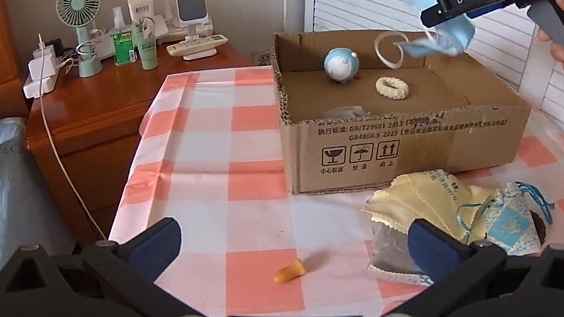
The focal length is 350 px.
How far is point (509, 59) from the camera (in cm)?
54.1
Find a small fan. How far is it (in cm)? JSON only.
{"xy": [78, 2], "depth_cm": 58.9}
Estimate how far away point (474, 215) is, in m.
0.263
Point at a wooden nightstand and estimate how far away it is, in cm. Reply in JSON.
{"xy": [93, 116], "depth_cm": 52.1}
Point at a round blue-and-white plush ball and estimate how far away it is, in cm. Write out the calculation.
Location: (341, 61)
Edges: (326, 55), (356, 73)
Size in pixels = √((356 − 326)² + (73 − 55)²) = 35 px
Real size ≈ 4.4 cm
Distance = focal length × real size / size in pixels = 350 × 4.4 / 35 = 44.0 cm
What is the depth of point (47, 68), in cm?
57.9
